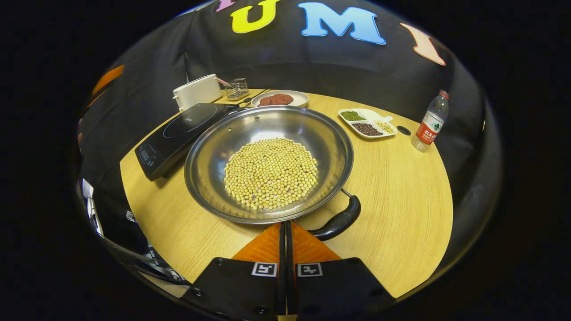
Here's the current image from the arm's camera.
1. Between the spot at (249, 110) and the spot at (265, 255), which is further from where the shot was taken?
The spot at (249, 110)
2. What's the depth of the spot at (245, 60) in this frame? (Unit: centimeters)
58.7 centimetres
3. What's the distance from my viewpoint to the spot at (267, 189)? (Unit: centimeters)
22.9 centimetres
